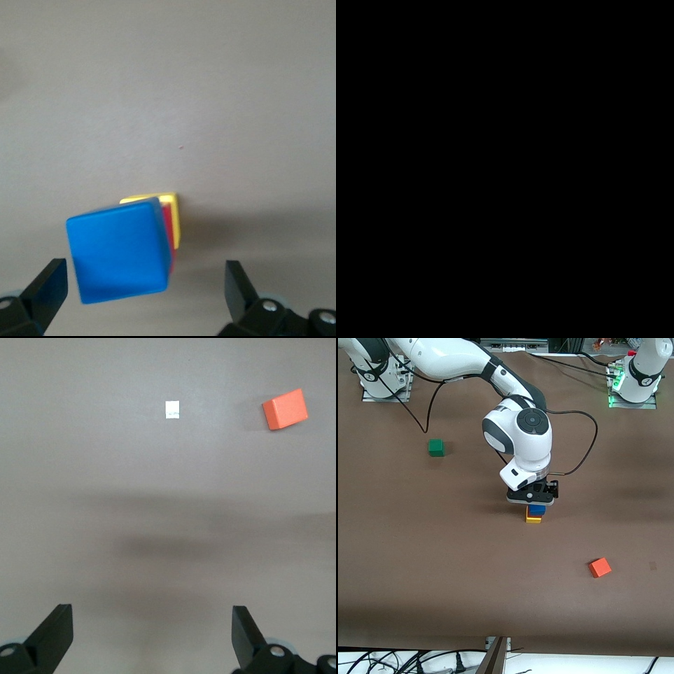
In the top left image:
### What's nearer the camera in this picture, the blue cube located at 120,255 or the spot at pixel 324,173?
blue cube located at 120,255

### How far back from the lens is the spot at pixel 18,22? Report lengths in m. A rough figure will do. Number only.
0.31

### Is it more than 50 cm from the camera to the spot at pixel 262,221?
nope

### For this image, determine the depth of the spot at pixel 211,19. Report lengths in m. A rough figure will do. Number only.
0.29

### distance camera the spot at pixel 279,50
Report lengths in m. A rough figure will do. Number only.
0.29

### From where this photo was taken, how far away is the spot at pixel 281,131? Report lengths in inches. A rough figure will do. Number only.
11

